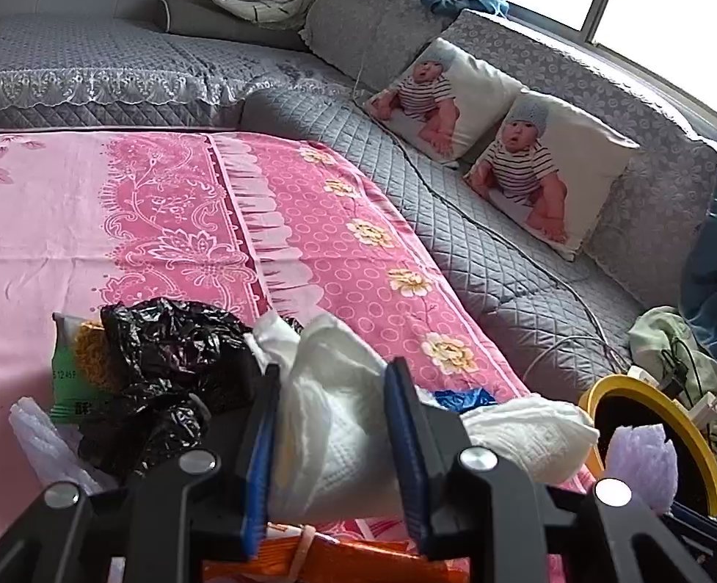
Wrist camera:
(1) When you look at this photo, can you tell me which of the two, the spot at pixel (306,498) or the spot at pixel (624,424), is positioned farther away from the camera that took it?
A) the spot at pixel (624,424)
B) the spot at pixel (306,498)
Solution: A
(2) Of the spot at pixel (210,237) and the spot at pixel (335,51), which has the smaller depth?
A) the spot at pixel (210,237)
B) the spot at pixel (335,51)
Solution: A
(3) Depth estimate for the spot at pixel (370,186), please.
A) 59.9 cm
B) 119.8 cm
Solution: A
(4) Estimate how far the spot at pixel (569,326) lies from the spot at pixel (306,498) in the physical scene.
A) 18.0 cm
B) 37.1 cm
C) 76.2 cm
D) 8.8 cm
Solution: C
